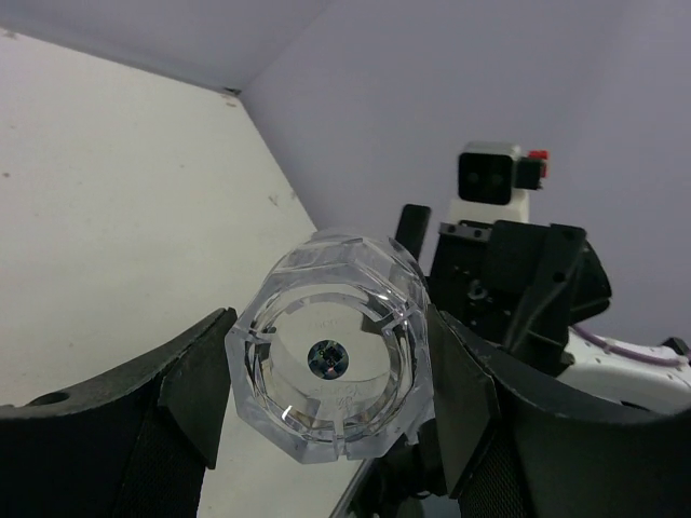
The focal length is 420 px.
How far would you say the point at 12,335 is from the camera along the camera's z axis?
1.107 ft

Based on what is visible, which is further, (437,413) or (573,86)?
(573,86)

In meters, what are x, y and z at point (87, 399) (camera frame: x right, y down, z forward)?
(-0.043, 0.022, 0.068)

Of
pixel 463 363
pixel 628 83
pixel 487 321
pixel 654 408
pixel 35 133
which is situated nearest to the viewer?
pixel 654 408

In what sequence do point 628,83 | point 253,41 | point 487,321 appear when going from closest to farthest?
point 487,321 < point 628,83 < point 253,41

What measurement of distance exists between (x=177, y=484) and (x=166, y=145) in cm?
63.0

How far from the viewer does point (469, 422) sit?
0.242 ft

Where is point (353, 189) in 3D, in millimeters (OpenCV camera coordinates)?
(3, -154, 891)

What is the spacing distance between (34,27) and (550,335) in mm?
700

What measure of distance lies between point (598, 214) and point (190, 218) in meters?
0.67

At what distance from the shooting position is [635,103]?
685 millimetres

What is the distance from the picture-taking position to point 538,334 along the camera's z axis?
25.9 cm

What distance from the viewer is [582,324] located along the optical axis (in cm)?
76.6

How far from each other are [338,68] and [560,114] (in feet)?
1.44

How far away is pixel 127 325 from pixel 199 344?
376 millimetres

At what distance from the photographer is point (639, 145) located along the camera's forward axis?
2.271ft

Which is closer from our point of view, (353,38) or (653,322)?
(653,322)

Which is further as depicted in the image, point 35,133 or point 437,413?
point 35,133

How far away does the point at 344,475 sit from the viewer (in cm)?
56.6

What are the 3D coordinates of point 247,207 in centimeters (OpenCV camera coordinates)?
(-17.6, -9.2, 70.7)

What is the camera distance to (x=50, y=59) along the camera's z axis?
0.52m

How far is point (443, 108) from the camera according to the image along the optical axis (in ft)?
2.62

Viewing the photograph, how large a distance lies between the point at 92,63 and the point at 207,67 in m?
0.27
